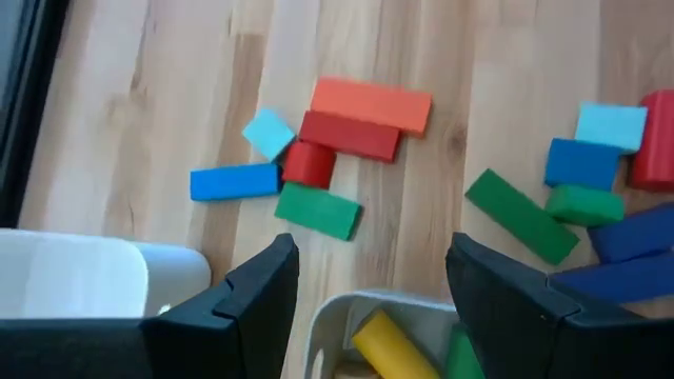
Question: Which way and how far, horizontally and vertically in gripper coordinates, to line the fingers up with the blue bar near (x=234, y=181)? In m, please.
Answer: left by 0.095; down by 0.029

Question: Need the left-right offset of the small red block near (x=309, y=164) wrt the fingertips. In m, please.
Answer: left by 0.034

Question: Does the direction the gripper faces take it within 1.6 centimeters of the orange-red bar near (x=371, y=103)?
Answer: No

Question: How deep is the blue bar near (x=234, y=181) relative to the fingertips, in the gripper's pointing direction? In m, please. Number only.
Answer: 0.161

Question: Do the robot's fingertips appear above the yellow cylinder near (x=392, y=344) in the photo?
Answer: Yes

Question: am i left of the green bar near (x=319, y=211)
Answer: No

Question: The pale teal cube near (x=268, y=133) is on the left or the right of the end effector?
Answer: left

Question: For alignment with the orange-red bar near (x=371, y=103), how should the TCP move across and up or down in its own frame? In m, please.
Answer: right by 0.013; up by 0.031

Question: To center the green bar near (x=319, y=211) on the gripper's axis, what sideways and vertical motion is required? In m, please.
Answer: left by 0.026; down by 0.044

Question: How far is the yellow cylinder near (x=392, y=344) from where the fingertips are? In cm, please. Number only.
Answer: 13.7

